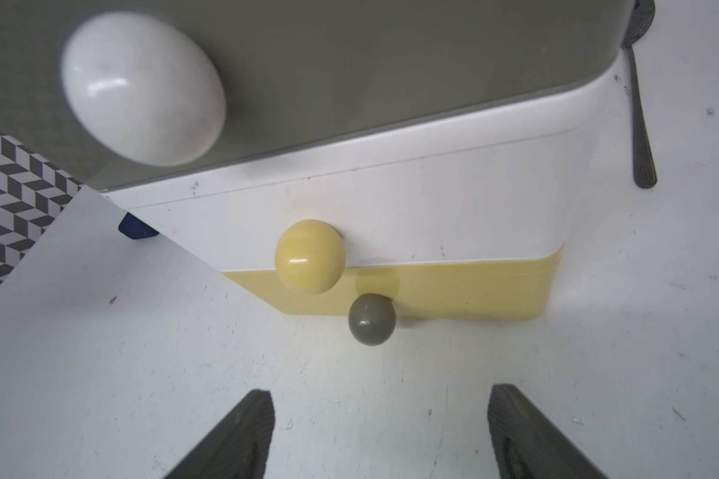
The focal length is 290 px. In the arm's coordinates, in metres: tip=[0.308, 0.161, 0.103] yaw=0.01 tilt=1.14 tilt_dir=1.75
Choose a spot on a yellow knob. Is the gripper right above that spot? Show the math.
Yellow knob: pixel (308, 256)
Spot straight below the gripper: (428, 428)
Offset right in the picture ≈ -0.022 m
Offset up in the picture ≈ 0.043 m
Picture right, in the arm's axes = (cos(yaw), sin(yaw)) = (cos(0.01), sin(0.01)) = (1.000, 0.010)
Picture up, in the arm's axes = (-sin(yaw), cos(yaw)) = (-0.010, 1.000)
Move = offset right * picture right + offset up * picture up = -0.022 * (1.000, 0.010) + 0.043 * (-0.010, 1.000) = (-0.022, 0.043) m
Target = tip + move = (0.308, 0.161) + (-0.022, 0.043) = (0.286, 0.204) m
Length of the move = sqrt((-0.022)^2 + 0.043^2) = 0.048 m
Lined up (within 0.02 m)? 0.048 >= 0.02, so no
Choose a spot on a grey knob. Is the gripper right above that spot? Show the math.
Grey knob: pixel (371, 319)
Spot straight below the gripper: (428, 428)
Offset right in the picture ≈ -0.018 m
Offset up in the picture ≈ 0.043 m
Picture right, in the arm's axes = (cos(yaw), sin(yaw)) = (cos(0.01), sin(0.01)) = (1.000, 0.010)
Picture up, in the arm's axes = (-sin(yaw), cos(yaw)) = (-0.010, 1.000)
Move = offset right * picture right + offset up * picture up = -0.018 * (1.000, 0.010) + 0.043 * (-0.010, 1.000) = (-0.018, 0.043) m
Target = tip + move = (0.308, 0.161) + (-0.018, 0.043) = (0.290, 0.204) m
Length of the move = sqrt((-0.018)^2 + 0.043^2) = 0.047 m
Lined up (within 0.02 m)? 0.047 >= 0.02, so no
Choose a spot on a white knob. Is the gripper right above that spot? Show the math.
White knob: pixel (142, 89)
Spot straight below the gripper: (428, 428)
Offset right in the picture ≈ -0.021 m
Offset up in the picture ≈ 0.038 m
Picture right, in the arm's axes = (cos(yaw), sin(yaw)) = (cos(0.01), sin(0.01)) = (1.000, 0.010)
Picture up, in the arm's axes = (-sin(yaw), cos(yaw)) = (-0.010, 1.000)
Move = offset right * picture right + offset up * picture up = -0.021 * (1.000, 0.010) + 0.038 * (-0.010, 1.000) = (-0.021, 0.038) m
Target = tip + move = (0.308, 0.161) + (-0.021, 0.038) = (0.287, 0.199) m
Length of the move = sqrt((-0.021)^2 + 0.038^2) = 0.043 m
Lined up (within 0.02 m)? 0.043 >= 0.02, so no
